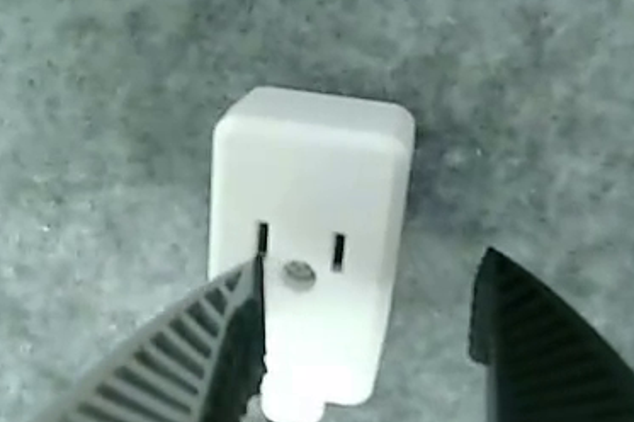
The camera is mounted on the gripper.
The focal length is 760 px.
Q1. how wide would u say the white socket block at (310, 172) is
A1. roughly 29 millimetres

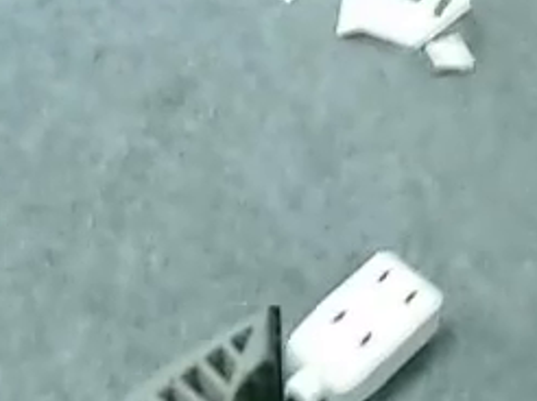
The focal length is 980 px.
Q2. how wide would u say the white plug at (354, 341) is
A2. roughly 32 millimetres

